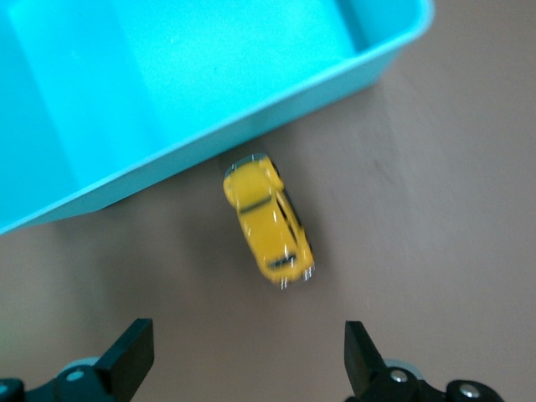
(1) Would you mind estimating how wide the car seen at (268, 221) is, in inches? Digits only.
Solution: 1.9
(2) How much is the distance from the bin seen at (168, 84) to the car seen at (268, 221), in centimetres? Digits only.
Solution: 15.9
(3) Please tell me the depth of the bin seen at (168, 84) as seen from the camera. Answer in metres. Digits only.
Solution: 0.297
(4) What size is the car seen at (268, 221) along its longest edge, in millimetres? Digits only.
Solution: 111
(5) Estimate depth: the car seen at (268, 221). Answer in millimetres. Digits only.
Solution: 258
